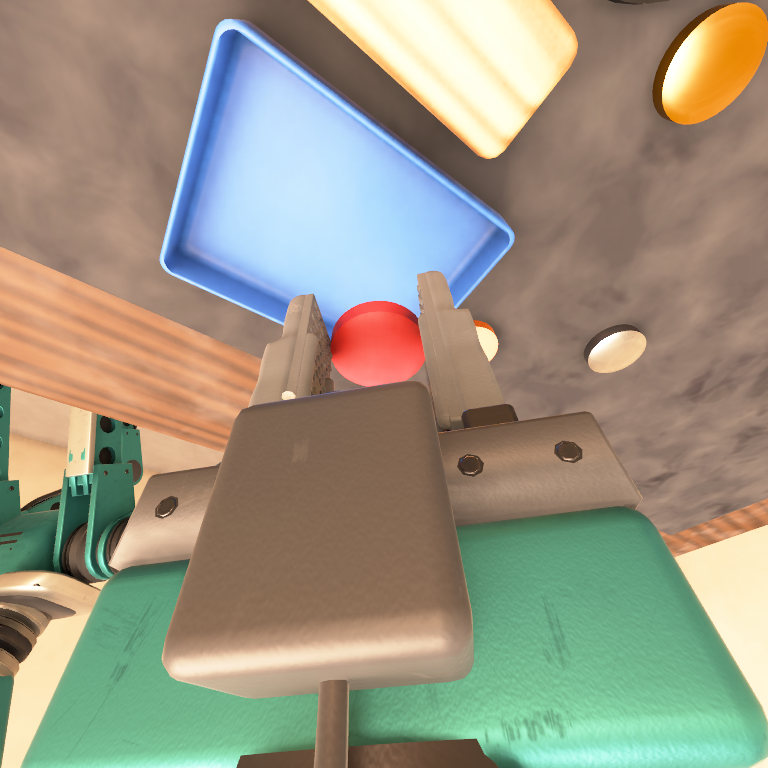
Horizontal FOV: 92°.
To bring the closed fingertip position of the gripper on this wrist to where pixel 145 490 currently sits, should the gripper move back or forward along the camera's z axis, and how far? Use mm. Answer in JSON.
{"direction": "back", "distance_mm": 77}

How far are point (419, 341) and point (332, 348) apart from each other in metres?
0.037

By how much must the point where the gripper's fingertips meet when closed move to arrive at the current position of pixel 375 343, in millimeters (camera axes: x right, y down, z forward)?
(2, 13, -1)

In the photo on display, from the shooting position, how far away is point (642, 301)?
263 mm

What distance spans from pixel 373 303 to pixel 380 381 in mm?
37

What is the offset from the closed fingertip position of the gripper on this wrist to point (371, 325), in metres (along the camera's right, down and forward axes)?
(0.000, 0.007, -0.007)

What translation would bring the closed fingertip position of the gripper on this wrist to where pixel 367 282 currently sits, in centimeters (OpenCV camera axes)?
(-0.5, -3.6, 8.4)

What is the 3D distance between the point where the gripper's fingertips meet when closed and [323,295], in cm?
10.0

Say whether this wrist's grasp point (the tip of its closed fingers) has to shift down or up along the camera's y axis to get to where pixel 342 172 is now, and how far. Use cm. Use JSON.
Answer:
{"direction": "up", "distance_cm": 8.1}

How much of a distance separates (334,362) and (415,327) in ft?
0.128

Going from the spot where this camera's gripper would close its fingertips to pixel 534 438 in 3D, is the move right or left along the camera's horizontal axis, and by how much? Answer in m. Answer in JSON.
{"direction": "right", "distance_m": 0.034}

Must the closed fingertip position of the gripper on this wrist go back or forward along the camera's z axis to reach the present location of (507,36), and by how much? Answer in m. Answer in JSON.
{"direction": "back", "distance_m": 0.022}

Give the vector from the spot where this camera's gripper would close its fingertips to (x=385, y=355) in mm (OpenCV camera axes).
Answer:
(6, 18, 4)

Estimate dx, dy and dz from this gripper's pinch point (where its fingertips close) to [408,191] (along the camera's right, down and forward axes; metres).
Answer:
(0.019, -0.076, 0.047)

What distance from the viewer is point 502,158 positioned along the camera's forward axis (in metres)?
0.196

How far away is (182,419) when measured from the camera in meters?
0.335

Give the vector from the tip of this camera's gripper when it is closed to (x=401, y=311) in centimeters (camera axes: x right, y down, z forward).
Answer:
(1.2, 0.1, -0.5)

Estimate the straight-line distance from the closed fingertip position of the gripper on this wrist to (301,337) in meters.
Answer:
0.040

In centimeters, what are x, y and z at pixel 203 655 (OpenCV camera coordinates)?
(-1.7, 2.6, 3.5)

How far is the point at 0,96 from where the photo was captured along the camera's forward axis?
16.9 cm
